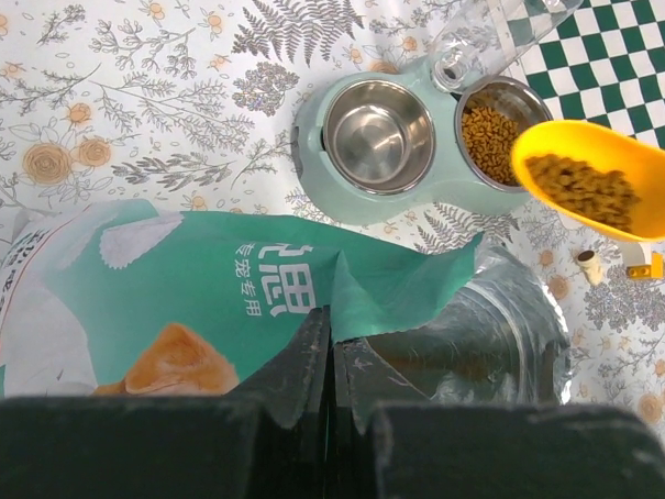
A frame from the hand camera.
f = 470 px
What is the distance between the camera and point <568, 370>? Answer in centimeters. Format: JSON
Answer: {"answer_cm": 20.1}
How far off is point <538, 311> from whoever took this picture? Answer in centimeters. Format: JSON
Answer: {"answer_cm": 19.8}
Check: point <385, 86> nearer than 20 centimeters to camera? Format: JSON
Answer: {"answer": false}
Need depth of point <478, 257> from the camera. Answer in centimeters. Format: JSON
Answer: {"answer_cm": 17.9}
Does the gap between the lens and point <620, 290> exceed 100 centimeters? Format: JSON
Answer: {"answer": false}
